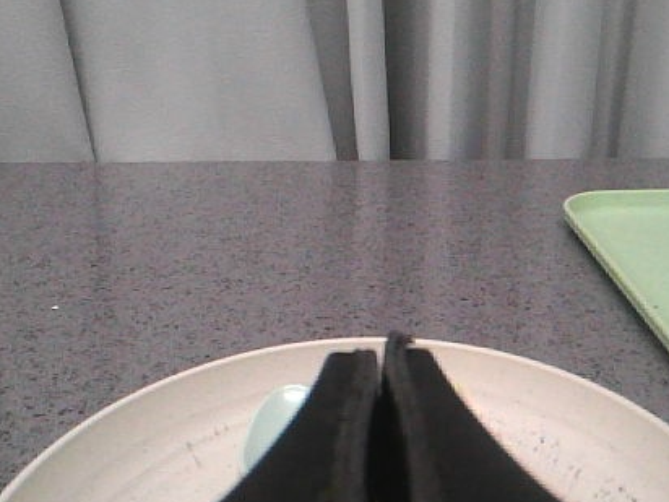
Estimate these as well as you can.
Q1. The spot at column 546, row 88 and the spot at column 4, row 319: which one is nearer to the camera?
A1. The spot at column 4, row 319

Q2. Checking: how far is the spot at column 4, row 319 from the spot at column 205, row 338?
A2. Roughly 4.0 inches

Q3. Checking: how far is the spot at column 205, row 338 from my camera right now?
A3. Roughly 14.3 inches

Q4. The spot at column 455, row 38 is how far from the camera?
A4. Roughly 24.3 inches

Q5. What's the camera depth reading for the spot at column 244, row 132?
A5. Roughly 25.5 inches

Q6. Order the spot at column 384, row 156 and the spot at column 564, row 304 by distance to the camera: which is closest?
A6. The spot at column 564, row 304

